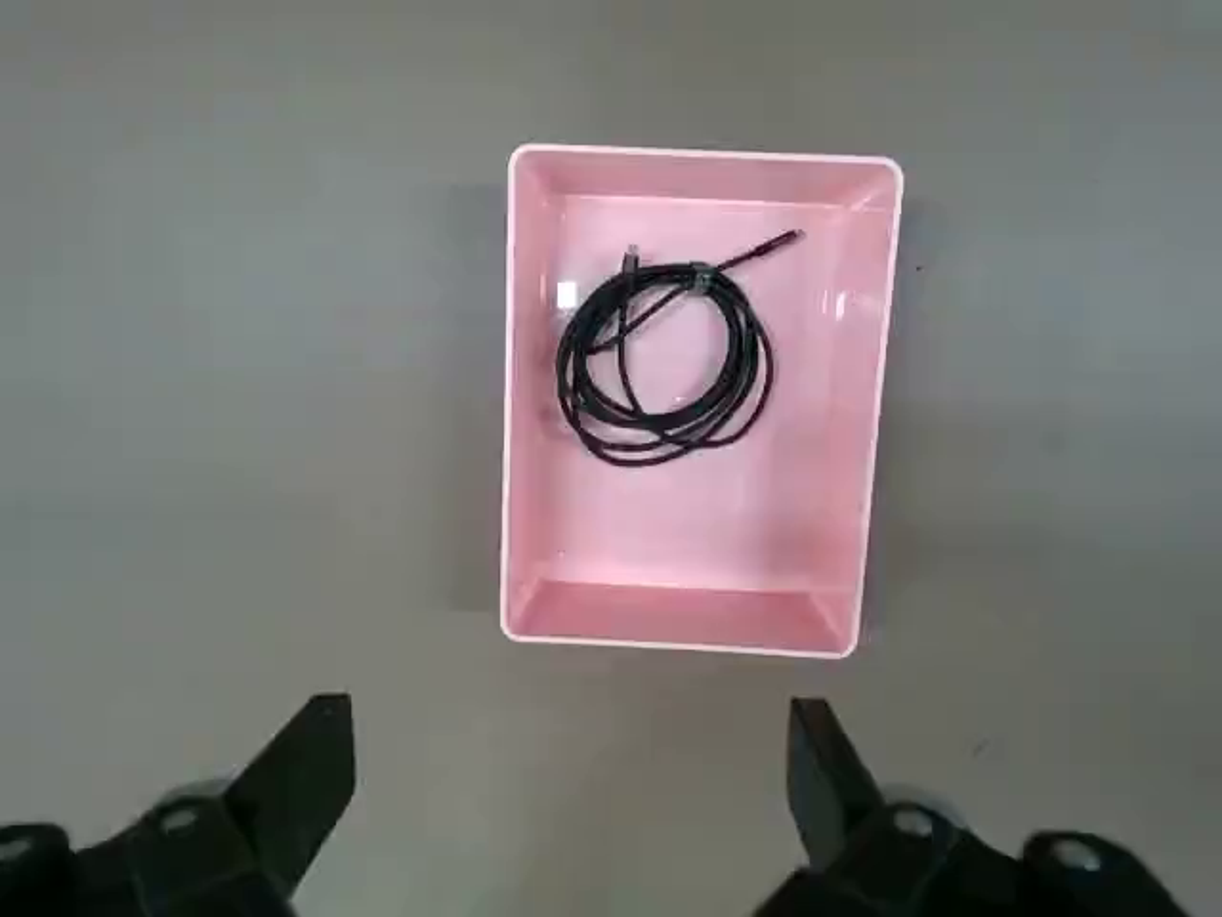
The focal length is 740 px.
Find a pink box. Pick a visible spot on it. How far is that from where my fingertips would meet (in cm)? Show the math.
Where the fingertips would meet: at (575, 709), depth ≈ 15.6 cm
Pink box: at (678, 618), depth ≈ 54.7 cm
Forward = object depth - fingertip depth = 54.7 - 15.6 = 39.1 cm
Right of the fingertips ≈ 5.6 cm
Down from the fingertips ≈ 5.9 cm
Straight-line distance = sqrt(forward^2 + right^2 + down^2) = sqrt(39.1^2 + 5.6^2 + 5.9^2) = 39.9 cm
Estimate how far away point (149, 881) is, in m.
0.08
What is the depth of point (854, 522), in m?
0.51
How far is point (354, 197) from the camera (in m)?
0.56
